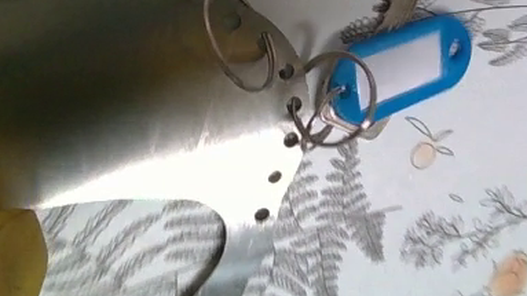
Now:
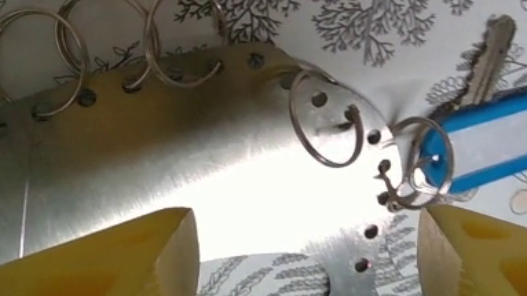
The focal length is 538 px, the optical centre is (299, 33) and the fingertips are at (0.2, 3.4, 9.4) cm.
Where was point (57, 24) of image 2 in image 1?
out of view
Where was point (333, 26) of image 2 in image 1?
out of view
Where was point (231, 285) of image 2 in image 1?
[112, 234]
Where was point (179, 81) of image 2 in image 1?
out of view
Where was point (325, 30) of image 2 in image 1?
out of view
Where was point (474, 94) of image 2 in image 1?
[387, 23]
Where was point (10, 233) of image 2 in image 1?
out of view
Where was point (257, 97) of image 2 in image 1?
[163, 8]
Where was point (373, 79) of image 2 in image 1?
[288, 9]
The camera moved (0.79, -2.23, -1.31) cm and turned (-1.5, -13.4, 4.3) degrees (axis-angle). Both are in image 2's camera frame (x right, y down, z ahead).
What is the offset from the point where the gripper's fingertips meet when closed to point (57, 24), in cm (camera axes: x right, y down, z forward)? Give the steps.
Match in image 1: out of view, so can't triangulate
Depth ≈ 11.9 cm
Right of the camera = (x - centre x) · depth / focal length = (57 - 299) · 11.9 / 538 = -5.4 cm
Down from the camera = (y - centre y) · depth / focal length = (24 - 33) · 11.9 / 538 = -0.2 cm
Offset = (right, down, depth) - fingertips = (-5.4, -0.2, 11.9) - (0.2, 3.4, 9.4) = (-5.6, -3.6, 2.5) cm
Between the fingers? no
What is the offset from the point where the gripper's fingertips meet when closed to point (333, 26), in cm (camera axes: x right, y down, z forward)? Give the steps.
Match in image 1: out of view, so can't triangulate
Depth ≈ 13.6 cm
Right of the camera = (x - centre x) · depth / focal length = (333 - 299) · 13.6 / 538 = 0.9 cm
Down from the camera = (y - centre y) · depth / focal length = (26 - 33) · 13.6 / 538 = -0.2 cm
Offset = (right, down, depth) - fingertips = (0.9, -0.2, 13.6) - (0.2, 3.4, 9.4) = (0.7, -3.6, 4.2) cm
Between the fingers? no
